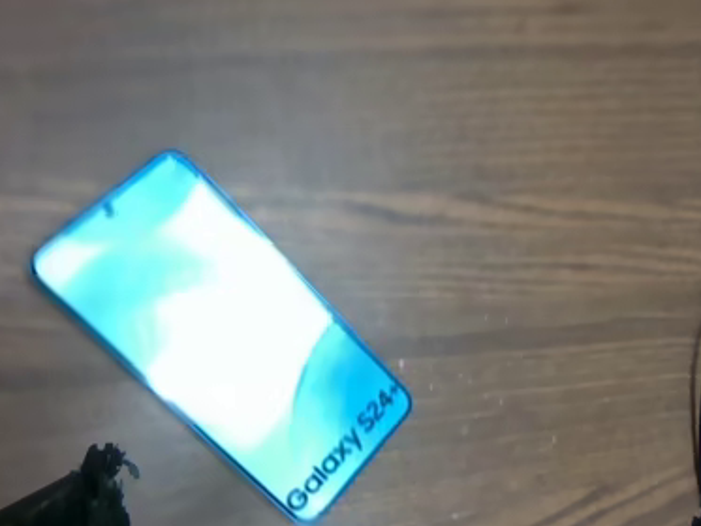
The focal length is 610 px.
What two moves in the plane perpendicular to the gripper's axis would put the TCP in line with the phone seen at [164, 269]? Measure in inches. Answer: Left: 4.0 inches, down: 1.3 inches.
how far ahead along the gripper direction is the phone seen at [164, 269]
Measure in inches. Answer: 6.1 inches.
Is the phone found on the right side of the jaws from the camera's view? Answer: No.
